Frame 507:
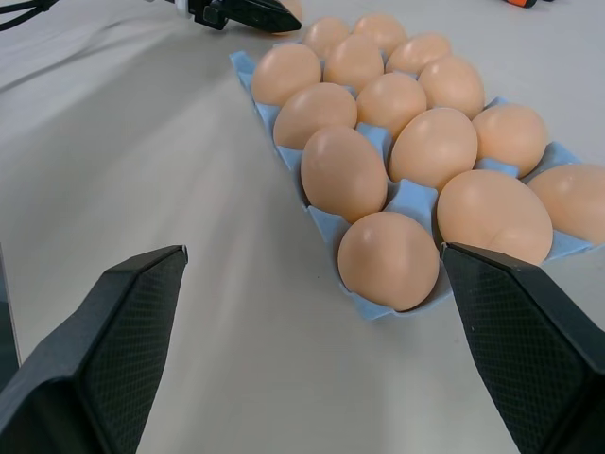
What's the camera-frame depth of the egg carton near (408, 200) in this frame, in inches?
6.6
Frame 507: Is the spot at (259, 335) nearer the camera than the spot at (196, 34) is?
Yes.
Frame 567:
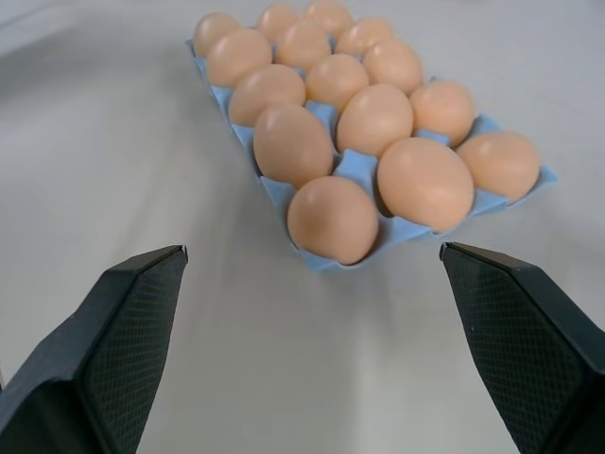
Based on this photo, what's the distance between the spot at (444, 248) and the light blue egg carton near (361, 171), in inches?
3.4
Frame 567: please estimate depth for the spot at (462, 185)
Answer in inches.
6.6
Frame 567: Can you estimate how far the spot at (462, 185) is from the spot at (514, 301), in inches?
4.3
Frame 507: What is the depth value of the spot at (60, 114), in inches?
11.3
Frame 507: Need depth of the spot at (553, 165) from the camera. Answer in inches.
7.4
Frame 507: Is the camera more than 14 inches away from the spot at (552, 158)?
No.
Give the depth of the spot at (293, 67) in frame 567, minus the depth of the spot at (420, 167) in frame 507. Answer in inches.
3.1
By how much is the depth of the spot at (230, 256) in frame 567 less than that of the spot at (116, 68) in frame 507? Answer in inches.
5.8
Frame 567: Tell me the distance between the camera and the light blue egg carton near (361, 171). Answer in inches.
7.2
